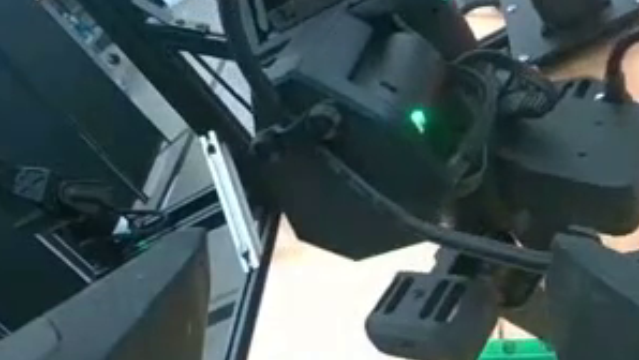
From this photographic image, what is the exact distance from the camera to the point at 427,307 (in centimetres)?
29.4

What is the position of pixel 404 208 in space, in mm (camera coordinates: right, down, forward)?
(29, 10, 237)

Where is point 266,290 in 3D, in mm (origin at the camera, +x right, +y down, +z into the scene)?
(-50, 104, 654)

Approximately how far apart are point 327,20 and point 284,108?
0.132 feet

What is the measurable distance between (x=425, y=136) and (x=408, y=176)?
1.5 centimetres

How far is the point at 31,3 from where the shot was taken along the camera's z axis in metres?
3.072

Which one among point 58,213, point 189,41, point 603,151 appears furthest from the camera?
point 58,213

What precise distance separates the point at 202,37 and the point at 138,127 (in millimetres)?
2863

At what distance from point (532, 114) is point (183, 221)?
24.30 inches

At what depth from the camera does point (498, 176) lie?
0.994 ft

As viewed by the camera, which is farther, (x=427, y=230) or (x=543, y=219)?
(x=543, y=219)

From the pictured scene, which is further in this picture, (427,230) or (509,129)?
(509,129)

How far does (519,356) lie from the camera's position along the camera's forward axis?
404 mm

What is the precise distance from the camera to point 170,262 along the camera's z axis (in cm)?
9.0

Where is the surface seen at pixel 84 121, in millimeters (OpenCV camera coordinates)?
(-1062, -269, 3089)

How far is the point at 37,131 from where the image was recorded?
9.260 ft

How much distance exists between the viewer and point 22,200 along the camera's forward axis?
78.4 centimetres

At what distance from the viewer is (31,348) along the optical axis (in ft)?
0.220

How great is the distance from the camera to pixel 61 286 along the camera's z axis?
2715mm

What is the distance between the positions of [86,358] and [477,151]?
218 mm

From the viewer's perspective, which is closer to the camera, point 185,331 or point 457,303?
point 185,331

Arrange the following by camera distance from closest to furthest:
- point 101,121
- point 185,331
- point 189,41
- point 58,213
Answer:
point 185,331 < point 189,41 < point 58,213 < point 101,121

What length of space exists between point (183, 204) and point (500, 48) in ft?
1.397
